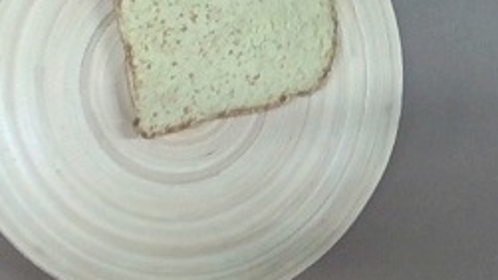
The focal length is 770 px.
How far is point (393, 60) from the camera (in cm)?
52.8
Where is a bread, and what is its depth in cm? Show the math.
Location: (227, 26)
Edge pixels: (123, 49), (334, 12)
Span in the image = sqrt((334 - 123)^2 + (49 - 12)^2) = 214 px
Actual span: about 14.2 cm
Depth = focal length * actual span / span in the image = 770 * 14.2 / 214 = 51.1 cm
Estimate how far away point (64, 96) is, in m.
0.523
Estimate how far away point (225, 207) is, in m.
0.555
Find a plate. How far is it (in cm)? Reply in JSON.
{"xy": [201, 217], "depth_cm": 55.3}
